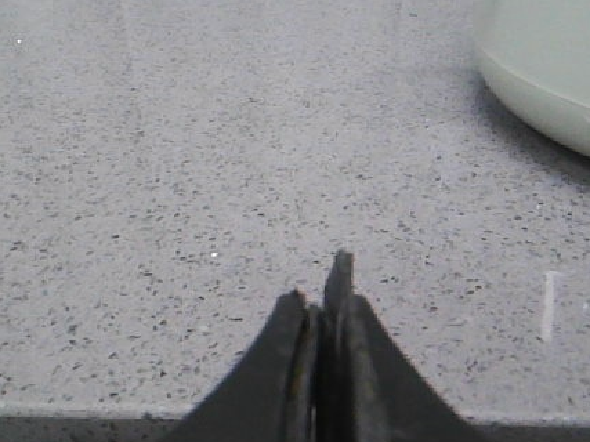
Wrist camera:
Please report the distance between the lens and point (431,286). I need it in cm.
22.6 cm or so.
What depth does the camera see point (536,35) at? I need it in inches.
Maybe 10.6 in.
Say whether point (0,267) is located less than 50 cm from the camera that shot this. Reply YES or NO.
YES.
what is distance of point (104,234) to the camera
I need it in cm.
Its depth is about 25.5 cm.
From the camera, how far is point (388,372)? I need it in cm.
Looks like 9.1 cm.
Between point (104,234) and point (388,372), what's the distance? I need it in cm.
I get 18.5 cm.
